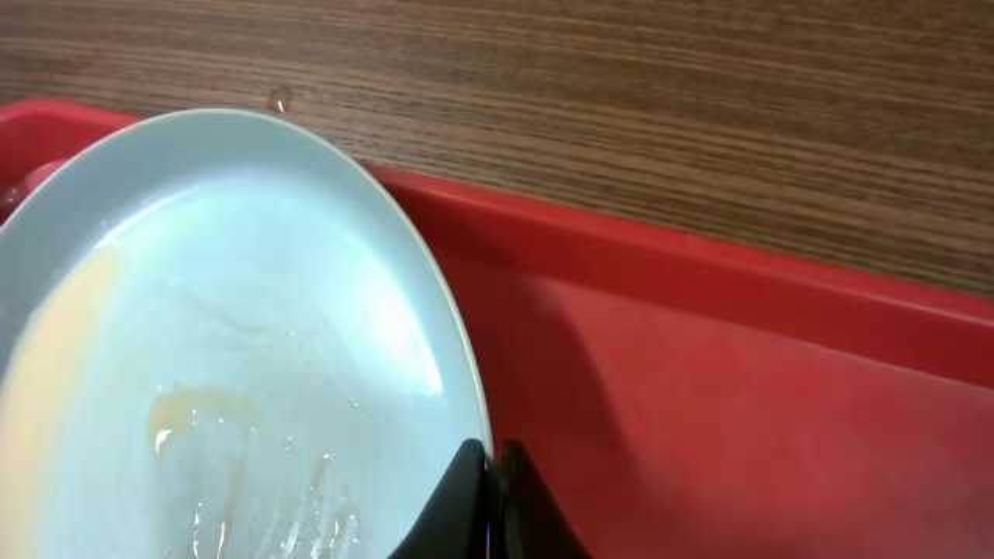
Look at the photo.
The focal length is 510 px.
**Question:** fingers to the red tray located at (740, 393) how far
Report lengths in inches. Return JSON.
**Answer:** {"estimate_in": 2.4}

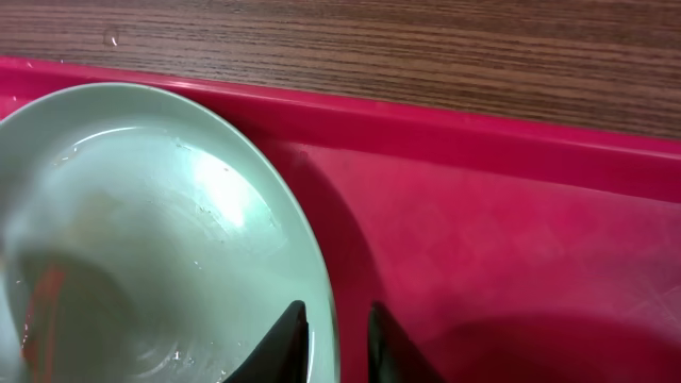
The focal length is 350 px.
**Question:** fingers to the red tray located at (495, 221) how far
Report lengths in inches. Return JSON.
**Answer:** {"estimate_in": 2.4}

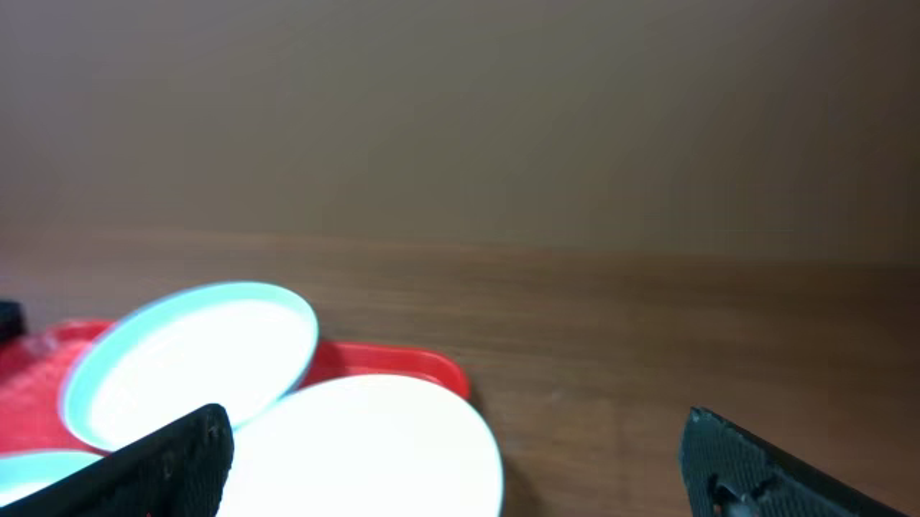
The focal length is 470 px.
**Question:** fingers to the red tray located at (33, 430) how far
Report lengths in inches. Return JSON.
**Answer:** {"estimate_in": 15.8}

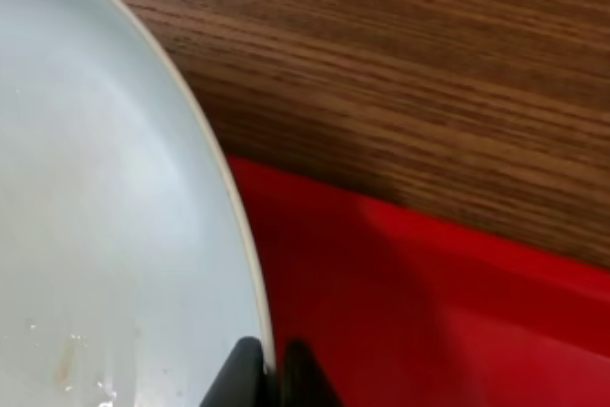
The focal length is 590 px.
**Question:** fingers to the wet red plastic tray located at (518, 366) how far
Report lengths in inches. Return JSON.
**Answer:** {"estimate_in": 2.2}

